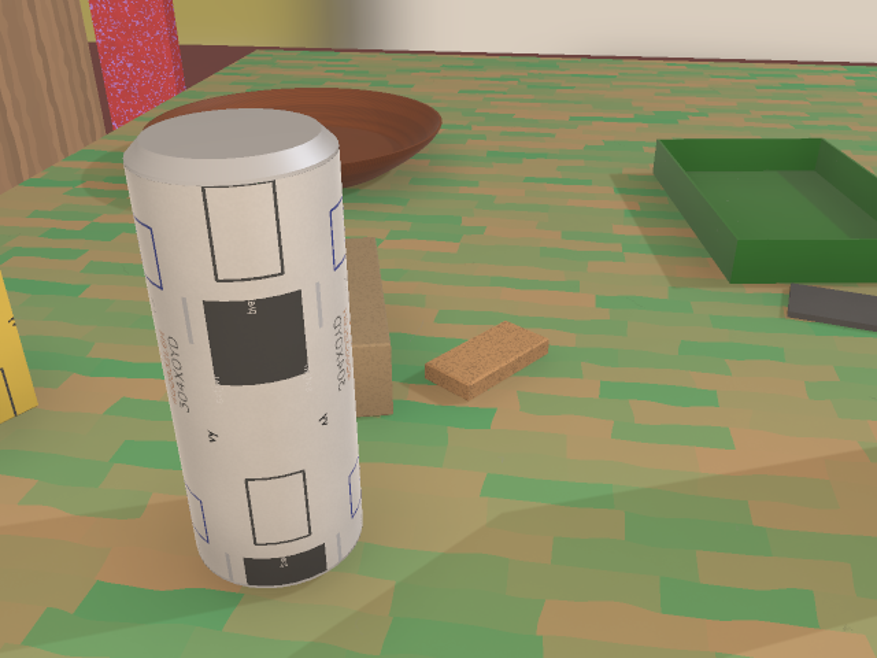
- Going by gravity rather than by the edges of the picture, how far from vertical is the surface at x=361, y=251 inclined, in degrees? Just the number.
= 90
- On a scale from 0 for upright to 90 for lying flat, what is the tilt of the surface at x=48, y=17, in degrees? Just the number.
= 0
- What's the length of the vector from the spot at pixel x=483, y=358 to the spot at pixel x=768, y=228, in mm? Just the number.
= 239
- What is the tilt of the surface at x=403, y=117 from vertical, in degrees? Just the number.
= 50
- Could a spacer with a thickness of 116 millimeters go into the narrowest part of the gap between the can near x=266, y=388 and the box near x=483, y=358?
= No.
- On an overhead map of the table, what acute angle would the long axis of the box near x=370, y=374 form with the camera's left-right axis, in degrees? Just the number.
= 83
